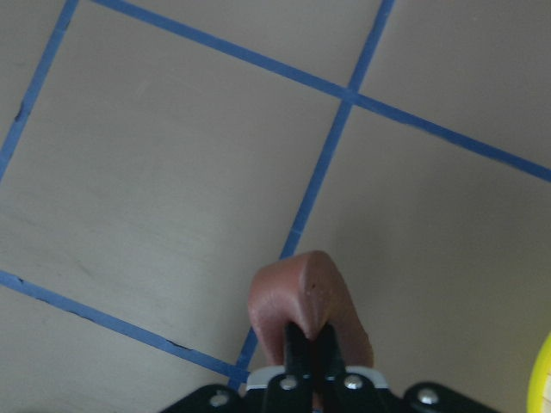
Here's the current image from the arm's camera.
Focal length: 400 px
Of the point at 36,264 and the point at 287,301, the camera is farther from the point at 36,264.
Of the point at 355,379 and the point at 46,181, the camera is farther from the point at 46,181.
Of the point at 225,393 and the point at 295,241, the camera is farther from the point at 295,241.
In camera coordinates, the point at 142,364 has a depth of 0.32 m.
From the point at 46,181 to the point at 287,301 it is 0.27 m.
